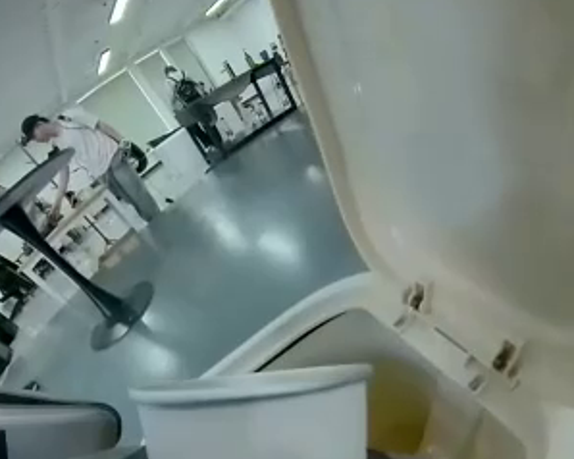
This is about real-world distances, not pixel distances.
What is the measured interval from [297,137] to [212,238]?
107.0 centimetres

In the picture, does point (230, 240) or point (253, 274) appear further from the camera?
point (230, 240)

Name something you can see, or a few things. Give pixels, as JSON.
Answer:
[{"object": "cream trash bin", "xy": [542, 450]}]

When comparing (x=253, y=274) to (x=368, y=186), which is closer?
(x=368, y=186)

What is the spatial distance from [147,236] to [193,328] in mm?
1380

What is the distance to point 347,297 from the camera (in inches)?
8.79

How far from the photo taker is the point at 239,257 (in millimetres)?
1172

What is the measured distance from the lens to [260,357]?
8.36 inches

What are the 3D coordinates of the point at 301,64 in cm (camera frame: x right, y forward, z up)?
(0.9, 15.7, 8.9)

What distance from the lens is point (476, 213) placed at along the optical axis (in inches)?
4.91

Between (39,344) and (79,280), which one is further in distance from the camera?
(39,344)

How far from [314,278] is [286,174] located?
91.6cm

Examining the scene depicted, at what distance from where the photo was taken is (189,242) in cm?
156.1

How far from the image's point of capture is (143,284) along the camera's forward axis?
4.685 feet

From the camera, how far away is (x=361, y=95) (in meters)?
0.145

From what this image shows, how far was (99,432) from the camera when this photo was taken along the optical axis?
9.0cm

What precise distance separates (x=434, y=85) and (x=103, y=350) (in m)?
1.474

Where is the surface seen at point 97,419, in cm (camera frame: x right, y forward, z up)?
(-8.4, 9.2, -7.9)
